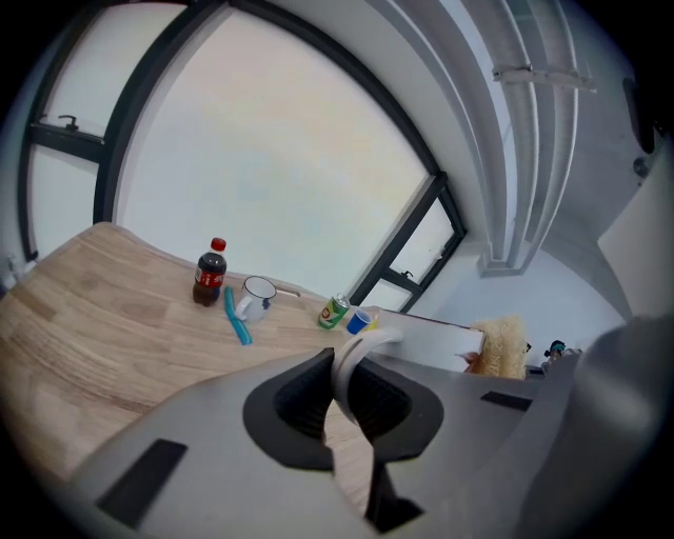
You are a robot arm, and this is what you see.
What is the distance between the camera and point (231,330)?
30.3 cm

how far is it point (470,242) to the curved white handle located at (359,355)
196.8 cm

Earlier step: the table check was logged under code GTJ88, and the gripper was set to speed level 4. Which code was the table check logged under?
The table check was logged under code GTJ88.

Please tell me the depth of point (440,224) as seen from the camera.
132.4 cm

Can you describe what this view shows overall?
A wide, round-edged view looks past a gripper with black padded fingers toward a light wooden table by large frosted windows with dark frames. On the table are a cola bottle with a red cap, a white mug, a bright blue curved item, a green can and a small blue cup. White pipes run along the upper right of the room.

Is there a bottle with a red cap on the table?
Yes, a bottle of dark cola with a red cap is standing on the table.

